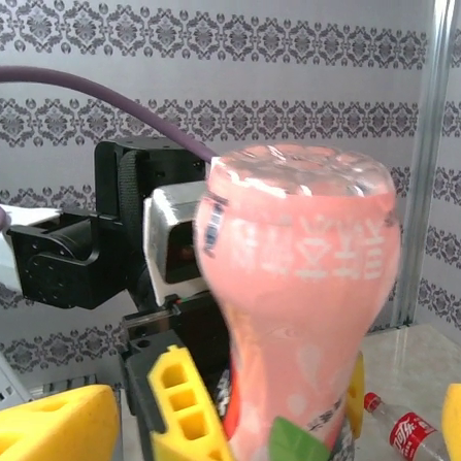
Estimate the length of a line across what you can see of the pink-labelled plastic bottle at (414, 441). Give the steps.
True size ≈ 6.1 cm
Edge pixels: (401, 455), (431, 425)
Size in the image = √((431 − 401)² + (455 − 425)²) = 42 px
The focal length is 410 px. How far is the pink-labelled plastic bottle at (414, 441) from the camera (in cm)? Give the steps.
Depth = focal length × true size ÷ size in the image = 410 × 6.1 ÷ 42 = 59.5 cm
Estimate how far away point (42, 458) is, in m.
0.066
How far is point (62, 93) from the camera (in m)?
0.615
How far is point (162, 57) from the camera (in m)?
0.649
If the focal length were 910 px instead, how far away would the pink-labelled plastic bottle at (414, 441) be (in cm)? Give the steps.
Depth = focal length × true size ÷ size in the image = 910 × 6.1 ÷ 42 = 132.2 cm
